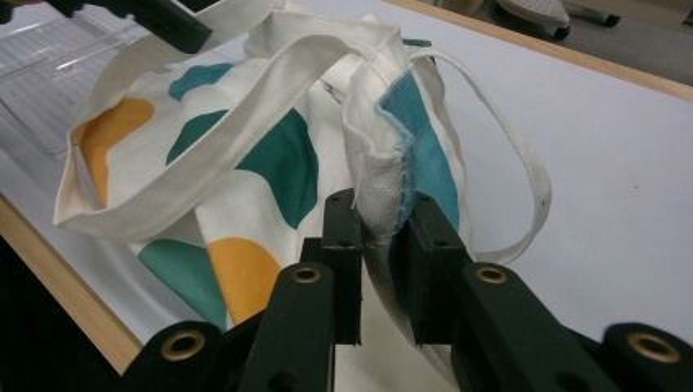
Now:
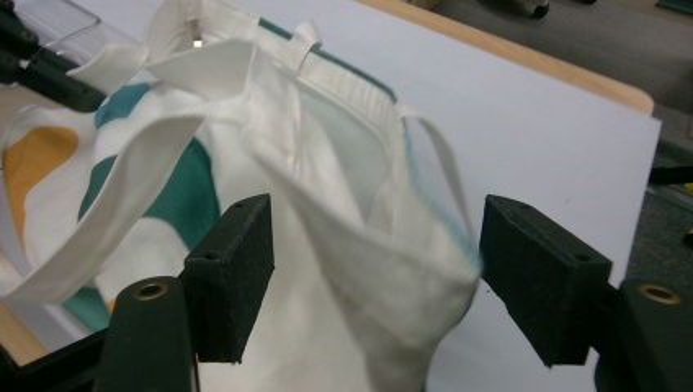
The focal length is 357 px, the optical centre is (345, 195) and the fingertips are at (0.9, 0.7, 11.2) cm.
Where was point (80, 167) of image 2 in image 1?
[161, 128]
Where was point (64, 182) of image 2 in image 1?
[145, 141]
